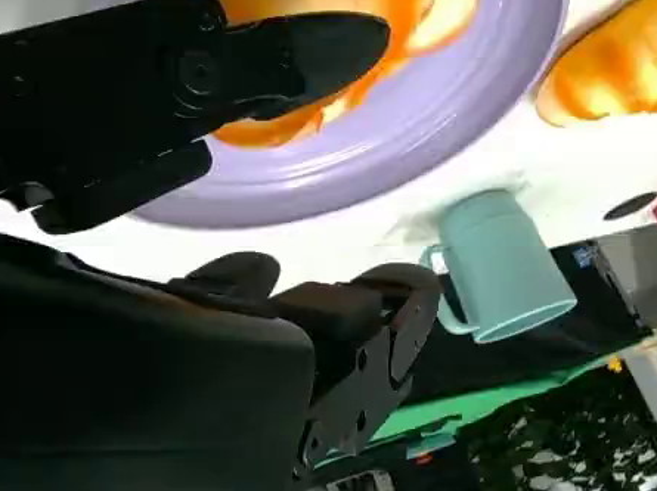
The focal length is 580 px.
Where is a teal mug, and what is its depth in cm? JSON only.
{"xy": [511, 288], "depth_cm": 39.9}
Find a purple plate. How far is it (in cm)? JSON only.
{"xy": [449, 96], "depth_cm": 28.0}
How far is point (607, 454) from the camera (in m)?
3.978
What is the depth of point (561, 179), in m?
0.457
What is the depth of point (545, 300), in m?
0.395
